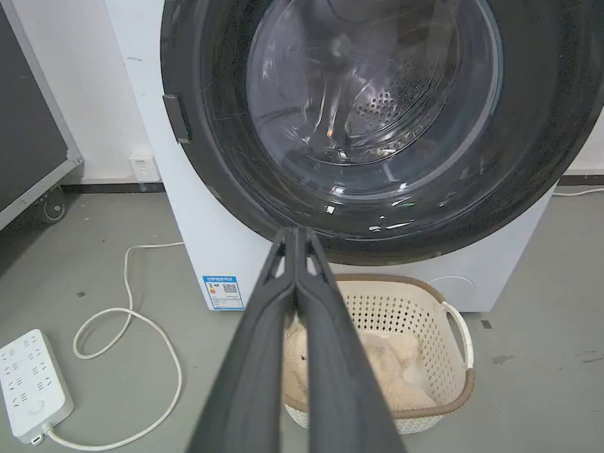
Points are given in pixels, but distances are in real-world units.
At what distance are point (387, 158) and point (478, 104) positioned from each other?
141mm

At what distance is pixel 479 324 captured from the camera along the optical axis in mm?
659

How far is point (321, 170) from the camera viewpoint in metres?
0.489

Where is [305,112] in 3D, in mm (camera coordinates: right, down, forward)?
(4, -162, 434)

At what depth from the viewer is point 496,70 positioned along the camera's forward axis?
0.348 meters

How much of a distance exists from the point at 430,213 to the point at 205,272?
1.381 feet

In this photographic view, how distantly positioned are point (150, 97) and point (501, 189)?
46.9 cm

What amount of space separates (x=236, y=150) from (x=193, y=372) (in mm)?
455

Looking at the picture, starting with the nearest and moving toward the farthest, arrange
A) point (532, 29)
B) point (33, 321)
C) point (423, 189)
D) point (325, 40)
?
1. point (532, 29)
2. point (325, 40)
3. point (423, 189)
4. point (33, 321)

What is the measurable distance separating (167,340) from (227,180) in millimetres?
430

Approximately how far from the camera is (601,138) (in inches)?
36.47

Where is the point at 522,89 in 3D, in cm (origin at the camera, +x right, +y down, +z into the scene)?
(24.3, -15.1, 32.6)

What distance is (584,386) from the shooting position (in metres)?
0.541

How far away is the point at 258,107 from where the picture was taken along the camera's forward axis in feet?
1.348

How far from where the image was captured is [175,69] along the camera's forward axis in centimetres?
34.8

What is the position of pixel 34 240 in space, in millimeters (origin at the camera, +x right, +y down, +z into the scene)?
(-887, 47, 996)

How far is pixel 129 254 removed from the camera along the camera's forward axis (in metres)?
0.900

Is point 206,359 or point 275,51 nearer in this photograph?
point 275,51

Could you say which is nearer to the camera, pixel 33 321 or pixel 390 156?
pixel 390 156

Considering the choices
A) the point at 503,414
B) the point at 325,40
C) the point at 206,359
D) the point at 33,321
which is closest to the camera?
the point at 325,40

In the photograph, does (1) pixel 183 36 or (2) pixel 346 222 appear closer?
(1) pixel 183 36

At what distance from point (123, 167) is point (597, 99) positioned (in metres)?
1.271

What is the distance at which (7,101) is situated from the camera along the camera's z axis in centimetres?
81.0
